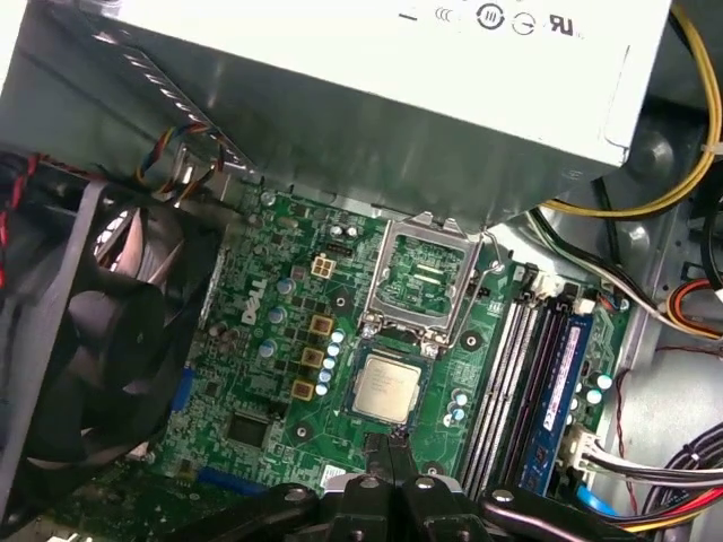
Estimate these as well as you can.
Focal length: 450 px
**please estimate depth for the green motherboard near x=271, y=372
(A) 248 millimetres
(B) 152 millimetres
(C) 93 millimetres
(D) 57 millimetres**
(A)

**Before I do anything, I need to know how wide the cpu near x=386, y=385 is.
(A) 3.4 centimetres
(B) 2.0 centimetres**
(A)

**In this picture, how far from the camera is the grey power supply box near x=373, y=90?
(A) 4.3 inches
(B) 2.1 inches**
(A)

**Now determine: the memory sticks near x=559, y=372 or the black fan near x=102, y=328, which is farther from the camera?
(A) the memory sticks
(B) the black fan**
(A)

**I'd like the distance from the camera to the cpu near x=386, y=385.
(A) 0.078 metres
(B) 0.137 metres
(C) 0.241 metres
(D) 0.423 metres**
(C)

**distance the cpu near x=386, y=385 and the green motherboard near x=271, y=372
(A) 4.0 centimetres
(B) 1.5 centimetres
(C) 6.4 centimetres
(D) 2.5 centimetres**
(C)

